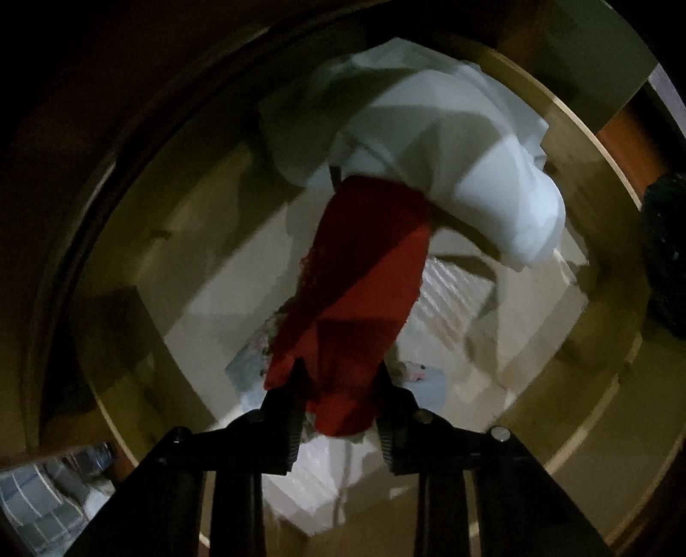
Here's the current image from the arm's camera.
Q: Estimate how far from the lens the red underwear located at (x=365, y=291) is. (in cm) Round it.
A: It's roughly 10 centimetres from the lens.
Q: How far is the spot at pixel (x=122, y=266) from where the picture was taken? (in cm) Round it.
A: 16 centimetres from the camera.
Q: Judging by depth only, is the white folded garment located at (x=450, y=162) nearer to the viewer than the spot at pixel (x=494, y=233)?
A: yes
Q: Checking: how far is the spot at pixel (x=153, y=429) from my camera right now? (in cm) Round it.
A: Roughly 13 centimetres from the viewpoint.
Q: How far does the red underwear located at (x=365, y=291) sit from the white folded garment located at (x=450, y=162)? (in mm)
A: Close to 66 millimetres.
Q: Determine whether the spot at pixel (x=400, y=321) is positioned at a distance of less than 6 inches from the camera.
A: yes
